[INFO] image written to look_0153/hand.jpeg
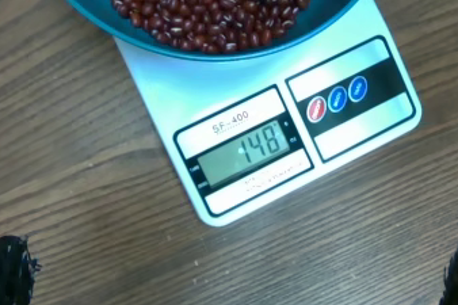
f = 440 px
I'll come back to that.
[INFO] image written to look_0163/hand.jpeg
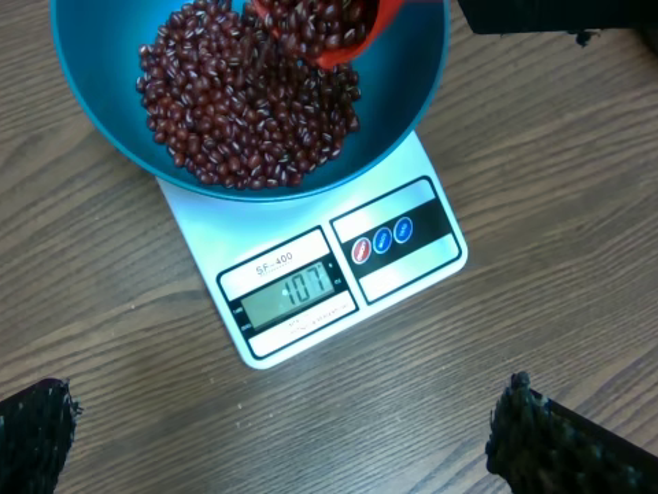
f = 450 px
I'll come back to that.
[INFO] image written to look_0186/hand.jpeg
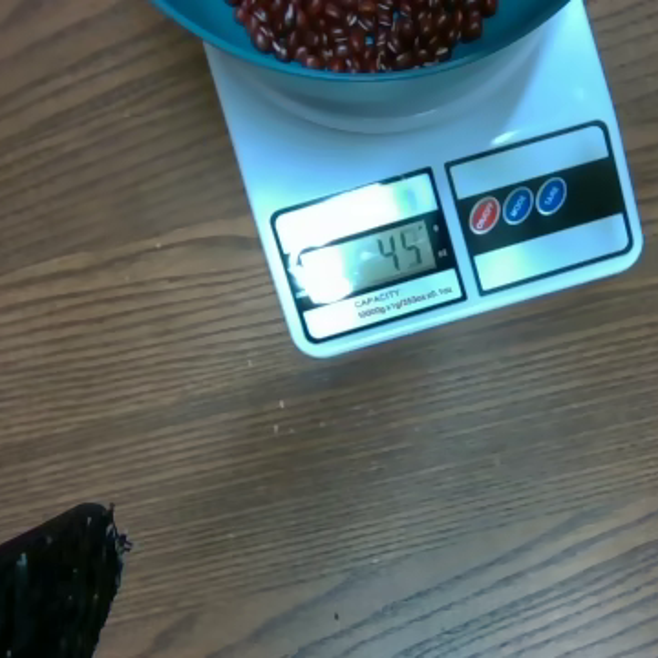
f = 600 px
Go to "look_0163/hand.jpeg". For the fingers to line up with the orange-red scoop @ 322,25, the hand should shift 1.2 centimeters right.
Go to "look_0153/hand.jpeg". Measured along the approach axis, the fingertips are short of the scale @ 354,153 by 15.8 centimeters.
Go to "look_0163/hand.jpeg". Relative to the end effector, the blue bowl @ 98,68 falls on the left.
